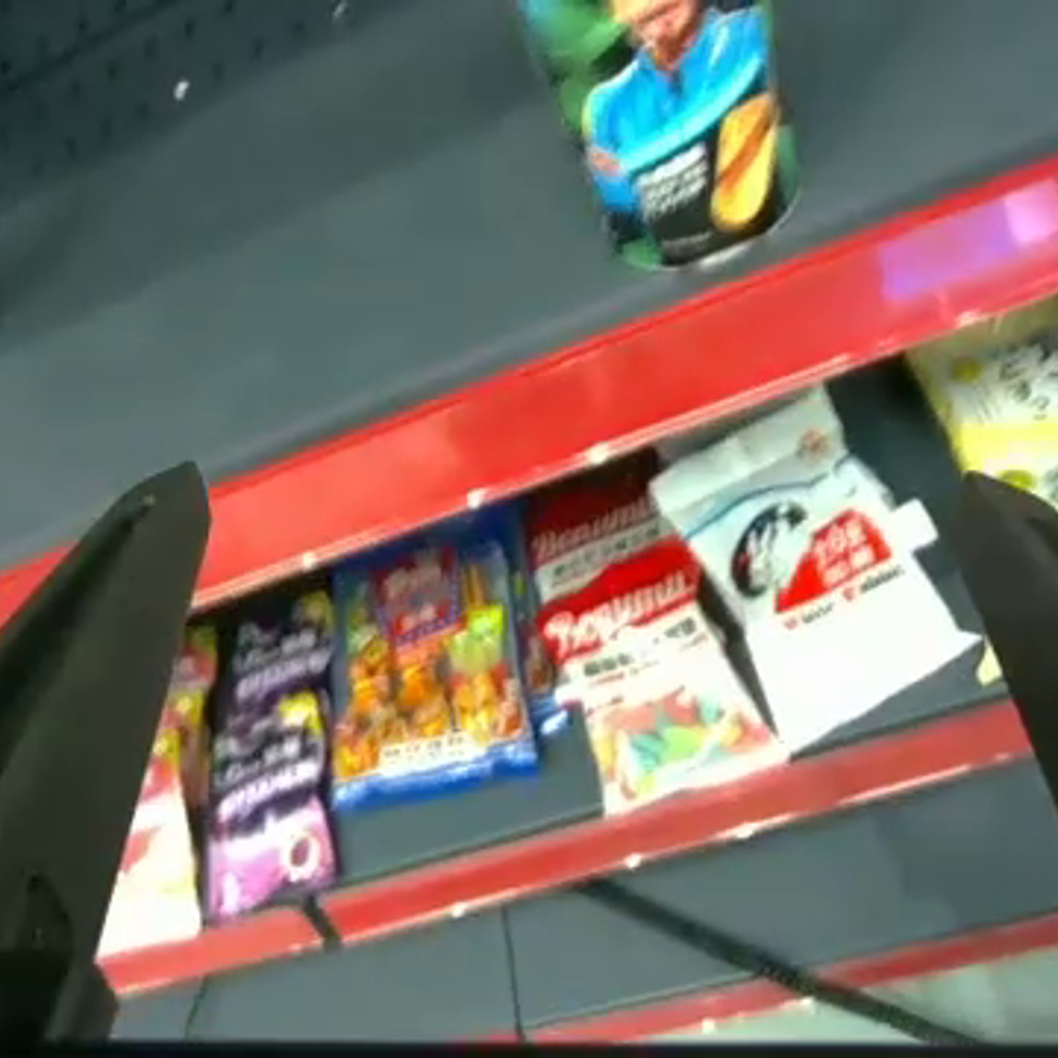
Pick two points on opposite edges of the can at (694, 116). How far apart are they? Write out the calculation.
Real span ≈ 5.5 cm
Edges: (575, 138), (777, 101)
Span in the image = √((777 − 575)² + (138 − 101)²) = 205 px
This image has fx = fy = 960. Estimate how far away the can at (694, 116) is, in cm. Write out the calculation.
Depth = focal length × real span ÷ span in the image = 960 × 5.5 ÷ 205 = 25.8 cm
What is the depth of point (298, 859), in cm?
69.9
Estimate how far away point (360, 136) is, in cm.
43.1
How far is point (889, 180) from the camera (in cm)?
27.8
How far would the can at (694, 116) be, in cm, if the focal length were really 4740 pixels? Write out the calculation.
Depth = focal length × real span ÷ span in the image = 4740 × 5.5 ÷ 205 = 127.2 cm
